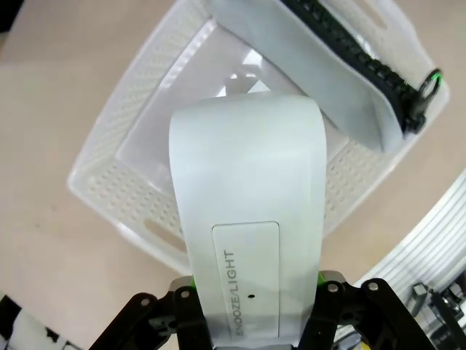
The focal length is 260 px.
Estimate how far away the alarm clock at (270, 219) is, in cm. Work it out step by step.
True size ≈ 4.5 cm
Edges: (181, 223), (322, 217)
Size in pixels = √((322 - 181)² + (223 - 217)²) = 141 px
Depth = focal length · true size / size in pixels = 260 · 4.5 / 141 = 8.3 cm
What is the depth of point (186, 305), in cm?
9.5
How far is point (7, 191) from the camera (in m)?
0.296
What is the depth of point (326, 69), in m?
0.178
